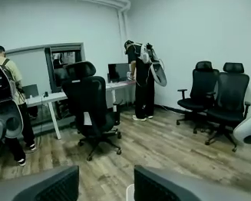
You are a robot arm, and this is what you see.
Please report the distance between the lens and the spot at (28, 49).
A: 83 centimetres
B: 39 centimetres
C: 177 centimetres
C
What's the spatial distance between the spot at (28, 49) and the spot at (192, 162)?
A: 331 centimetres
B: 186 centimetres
A
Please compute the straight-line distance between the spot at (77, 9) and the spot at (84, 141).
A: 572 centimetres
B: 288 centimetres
B
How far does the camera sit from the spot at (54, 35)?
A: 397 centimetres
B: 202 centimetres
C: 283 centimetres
B
